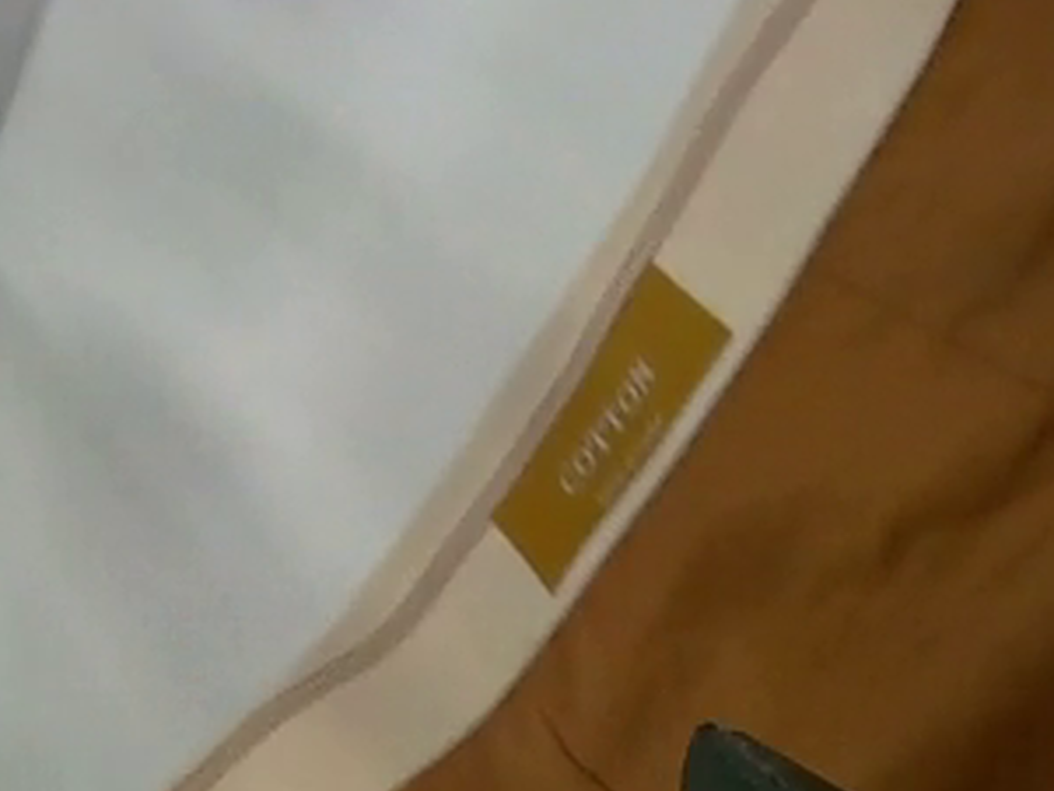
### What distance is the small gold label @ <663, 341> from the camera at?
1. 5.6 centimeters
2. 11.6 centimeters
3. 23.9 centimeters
3

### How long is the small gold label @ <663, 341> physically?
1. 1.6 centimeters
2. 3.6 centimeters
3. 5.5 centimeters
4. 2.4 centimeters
3

